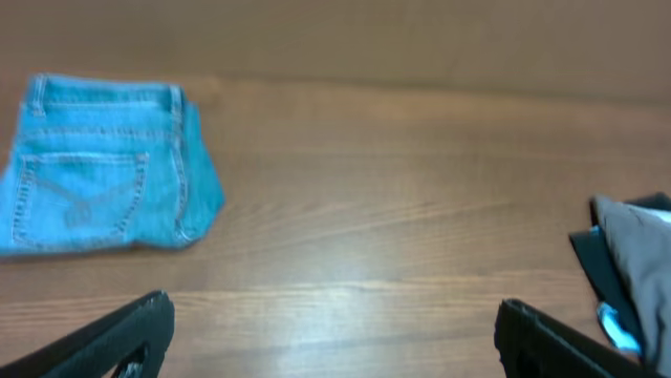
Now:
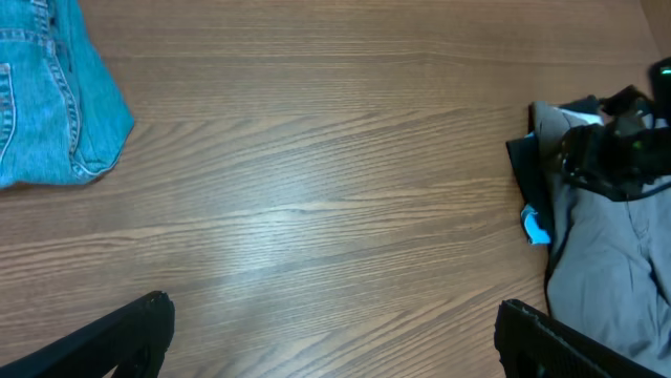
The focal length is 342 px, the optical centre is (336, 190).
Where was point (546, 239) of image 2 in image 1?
[633, 344]
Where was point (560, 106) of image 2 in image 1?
[625, 201]
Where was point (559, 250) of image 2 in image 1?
[654, 357]
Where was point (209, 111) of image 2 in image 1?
[285, 195]
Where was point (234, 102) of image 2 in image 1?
[306, 189]
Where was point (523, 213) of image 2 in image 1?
[600, 311]
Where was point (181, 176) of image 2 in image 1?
[257, 248]
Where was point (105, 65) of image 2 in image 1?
[210, 157]
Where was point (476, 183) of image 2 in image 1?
[539, 274]
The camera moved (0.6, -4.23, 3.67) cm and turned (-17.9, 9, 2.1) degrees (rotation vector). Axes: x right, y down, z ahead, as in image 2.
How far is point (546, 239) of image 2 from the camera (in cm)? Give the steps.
In image 1: (633, 344)
Lens distortion: small
With the camera's turn undone = (633, 344) rotated by (17.9, -9, -2.1) degrees = (535, 211)
Shift in y = 211 - 239 = -28 px
Pixels from centre = 211 - 190 = 21 px
Depth = (focal length * move down - pixels from centre * move ahead) / shift = (342 * (-4.23) - 21 * 3.67) / (-28) = (-1446.66 - 77.07) / (-28) = -1523.73 / (-28) = 54.4 cm
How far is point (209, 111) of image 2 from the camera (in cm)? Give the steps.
In image 1: (285, 195)
Lens distortion: small
With the camera's turn undone = (285, 195) rotated by (17.9, -9, -2.1) degrees = (222, 86)
Shift in y = 86 - 111 = -25 px
Pixels from centre = 86 - 190 = -104 px
Depth = (focal length * move down - pixels from centre * move ahead) / shift = (342 * (-4.23) - (-104) * 3.67) / (-25) = (-1446.66 - (-381.68)) / (-25) = -1064.98 / (-25) = 42.6 cm
